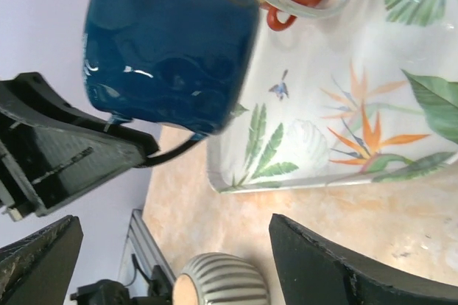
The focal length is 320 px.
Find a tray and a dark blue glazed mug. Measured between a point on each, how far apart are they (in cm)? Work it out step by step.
Tray: at (364, 109), depth: about 24.8 cm
Dark blue glazed mug: at (168, 46), depth: about 15.5 cm
Offset across the image: about 14.9 cm
Depth offset = 24.8 - 15.5 = 9.3 cm
Total distance = sqrt(offset across the image^2 + depth offset^2) = sqrt(14.9^2 + 9.3^2) = 17.6 cm
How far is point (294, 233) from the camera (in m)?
0.119
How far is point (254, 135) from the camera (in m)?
0.371
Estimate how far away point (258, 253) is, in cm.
35.1
